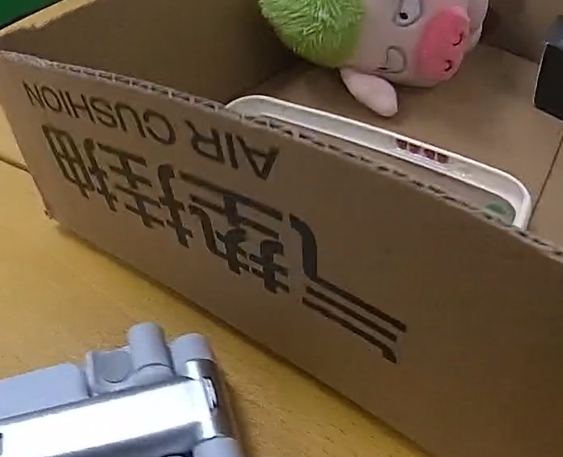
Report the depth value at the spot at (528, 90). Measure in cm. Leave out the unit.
29.6
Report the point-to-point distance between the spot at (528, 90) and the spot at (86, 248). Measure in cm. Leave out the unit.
28.8
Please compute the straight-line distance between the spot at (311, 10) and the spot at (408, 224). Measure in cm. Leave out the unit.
17.2
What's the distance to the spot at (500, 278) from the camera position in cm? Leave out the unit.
7.8
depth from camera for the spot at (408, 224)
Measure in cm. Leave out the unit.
8.6
